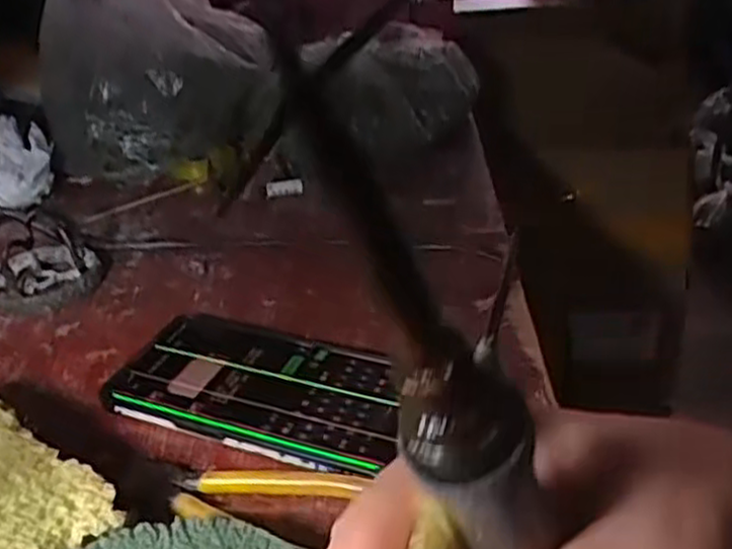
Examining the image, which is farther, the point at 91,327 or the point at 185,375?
the point at 91,327

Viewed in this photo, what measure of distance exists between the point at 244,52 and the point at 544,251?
36.9 centimetres

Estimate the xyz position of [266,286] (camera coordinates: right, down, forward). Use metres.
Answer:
(-0.064, 0.007, 0.497)

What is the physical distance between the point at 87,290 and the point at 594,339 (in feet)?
1.908

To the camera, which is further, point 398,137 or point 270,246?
point 398,137

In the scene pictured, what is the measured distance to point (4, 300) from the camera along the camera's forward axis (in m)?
0.480

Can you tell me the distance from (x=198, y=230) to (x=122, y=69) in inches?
5.81

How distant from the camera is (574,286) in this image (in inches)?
33.11

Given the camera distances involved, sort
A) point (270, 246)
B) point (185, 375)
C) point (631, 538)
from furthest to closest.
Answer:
point (270, 246), point (185, 375), point (631, 538)

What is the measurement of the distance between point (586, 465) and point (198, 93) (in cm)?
53.6

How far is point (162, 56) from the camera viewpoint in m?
0.593

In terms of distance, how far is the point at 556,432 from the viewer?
0.185m

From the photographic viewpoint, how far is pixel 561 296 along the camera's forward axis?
84.9cm

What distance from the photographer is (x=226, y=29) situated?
0.671 metres

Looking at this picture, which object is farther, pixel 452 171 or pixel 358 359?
pixel 452 171

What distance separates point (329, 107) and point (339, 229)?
12.9 centimetres

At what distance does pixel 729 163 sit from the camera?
1.870m

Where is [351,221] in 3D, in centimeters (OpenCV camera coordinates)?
(-1.0, -3.8, 54.7)

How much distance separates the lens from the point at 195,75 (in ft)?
2.067

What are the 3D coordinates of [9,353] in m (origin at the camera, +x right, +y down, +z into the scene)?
(-0.204, 0.045, 0.448)

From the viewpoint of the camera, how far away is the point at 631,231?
82.2cm

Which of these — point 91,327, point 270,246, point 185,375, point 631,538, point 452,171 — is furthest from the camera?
point 452,171

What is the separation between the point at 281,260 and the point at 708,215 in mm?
1466
